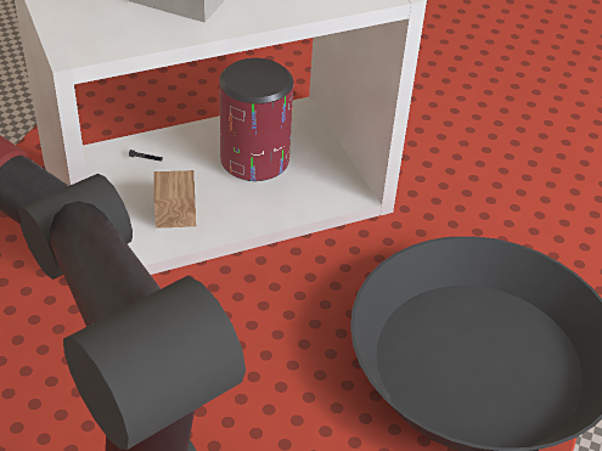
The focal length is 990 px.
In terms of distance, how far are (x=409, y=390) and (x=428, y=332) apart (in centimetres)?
7.1

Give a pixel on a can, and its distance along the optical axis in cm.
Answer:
(256,118), 97.2 cm

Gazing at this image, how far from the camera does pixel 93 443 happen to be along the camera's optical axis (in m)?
0.82

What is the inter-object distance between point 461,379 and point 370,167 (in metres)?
0.26

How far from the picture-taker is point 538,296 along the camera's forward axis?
3.089 ft

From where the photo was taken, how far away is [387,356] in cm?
89.2

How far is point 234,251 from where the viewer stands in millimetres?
978

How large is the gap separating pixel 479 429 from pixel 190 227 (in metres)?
0.34

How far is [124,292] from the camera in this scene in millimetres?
521

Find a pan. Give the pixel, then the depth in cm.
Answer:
(490, 353), 90.1 cm

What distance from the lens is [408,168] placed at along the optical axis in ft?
3.56

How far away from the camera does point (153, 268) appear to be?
0.95m

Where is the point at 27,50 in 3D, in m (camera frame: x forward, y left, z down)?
(0.919, 0.255, -0.163)

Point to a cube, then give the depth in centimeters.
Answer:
[174,198], 95.4 centimeters

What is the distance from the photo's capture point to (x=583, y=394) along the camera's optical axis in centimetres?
87.1

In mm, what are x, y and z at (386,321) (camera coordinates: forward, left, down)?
(921, -80, 90)
